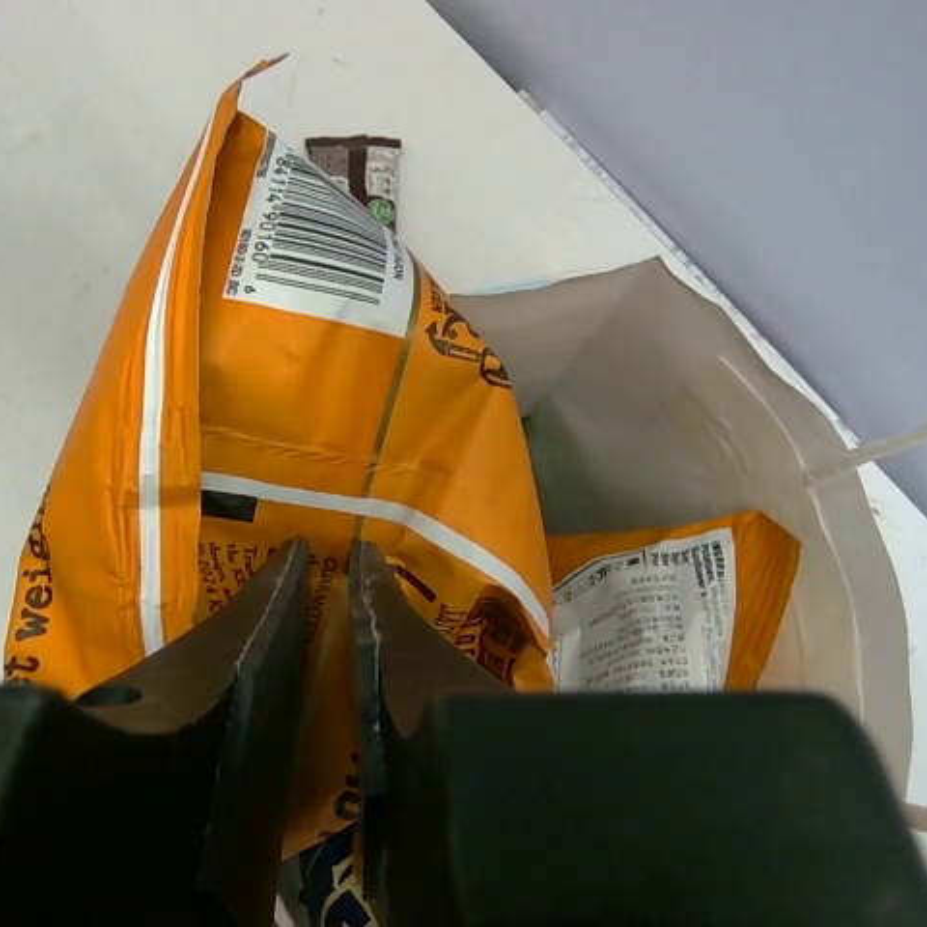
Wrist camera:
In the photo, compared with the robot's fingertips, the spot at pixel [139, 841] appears lower.
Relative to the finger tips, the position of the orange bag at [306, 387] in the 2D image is higher.
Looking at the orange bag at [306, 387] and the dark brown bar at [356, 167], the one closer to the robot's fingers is the orange bag.
